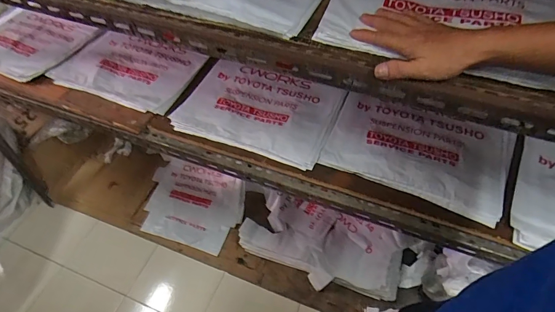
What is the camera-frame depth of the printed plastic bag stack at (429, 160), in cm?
74.4
